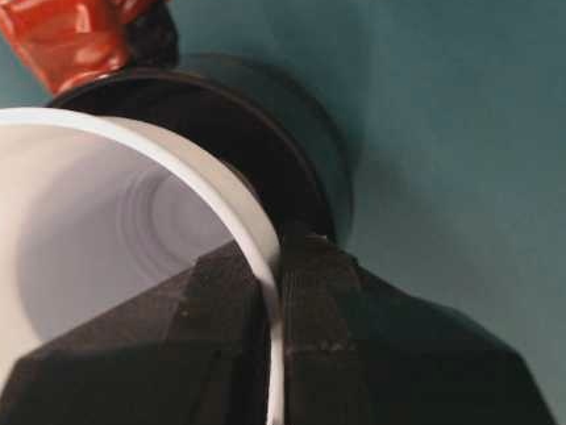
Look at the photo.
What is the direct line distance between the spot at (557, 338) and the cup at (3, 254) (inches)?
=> 5.9
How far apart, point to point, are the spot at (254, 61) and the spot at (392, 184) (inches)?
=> 1.9
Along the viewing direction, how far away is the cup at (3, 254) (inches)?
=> 6.1
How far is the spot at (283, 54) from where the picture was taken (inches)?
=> 8.5
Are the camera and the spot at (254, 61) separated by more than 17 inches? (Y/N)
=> N
